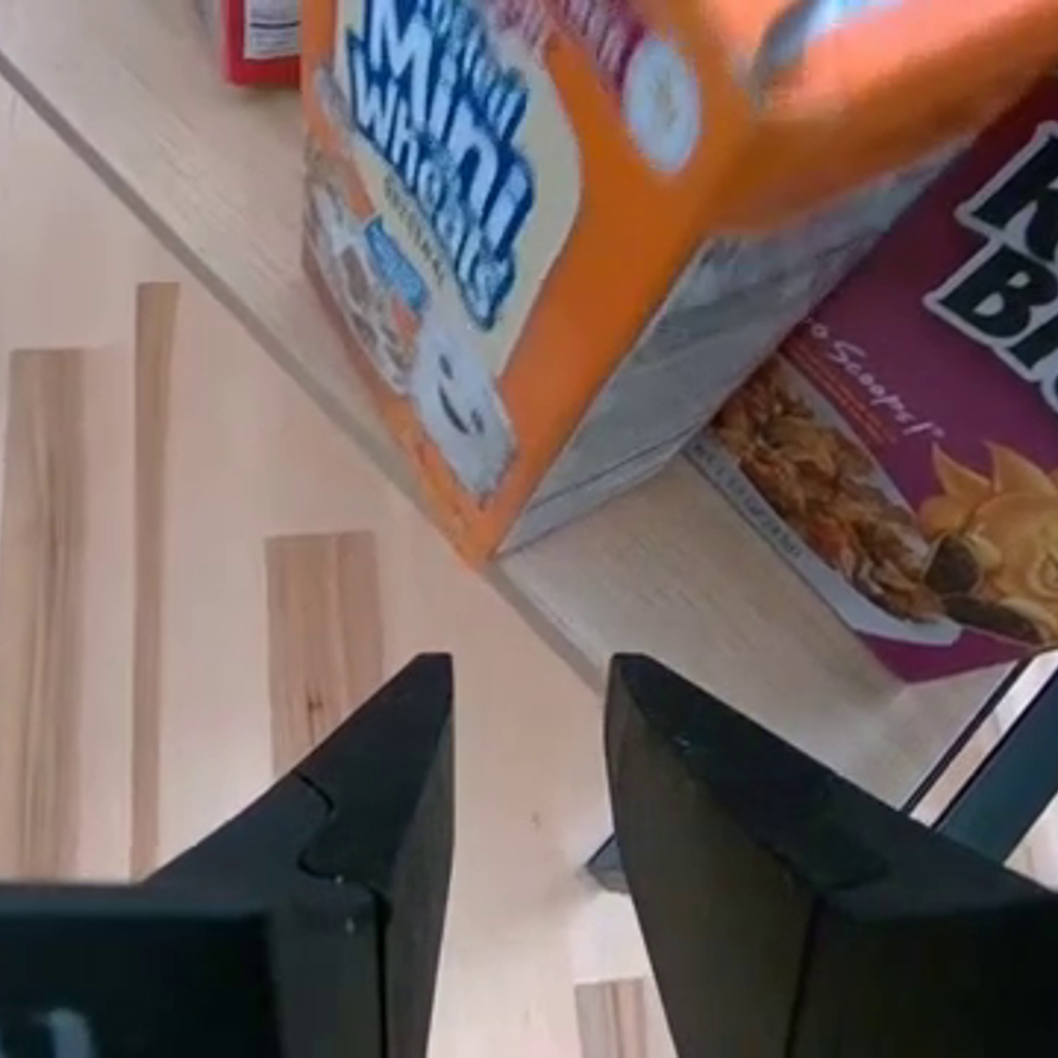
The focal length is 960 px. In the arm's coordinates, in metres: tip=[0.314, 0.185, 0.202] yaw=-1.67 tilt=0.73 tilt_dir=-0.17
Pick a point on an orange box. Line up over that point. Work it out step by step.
Orange box: pixel (612, 171)
Where the gripper would land: (434, 828)
Gap right in the picture ≈ 0.003 m
Gap up in the picture ≈ 0.042 m
Picture right, in the arm's axes = (cos(yaw), sin(yaw)) = (cos(-1.67), sin(-1.67)) = (-0.099, -0.995)
Picture up, in the arm's axes = (-sin(yaw), cos(yaw)) = (0.995, -0.099)
Move = gap right × picture right + gap up × picture up = 0.003 × (-0.099, -0.995) + 0.042 × (0.995, -0.099) = (0.041, -0.007) m
Goal = tip + move = (0.314, 0.185) + (0.041, -0.007) = (0.355, 0.178) m
Distance to move = √(0.041² + (-0.007)²) = 0.042 m
Already lined up (within 0.02 m)? 0.042 ≥ 0.02, so no
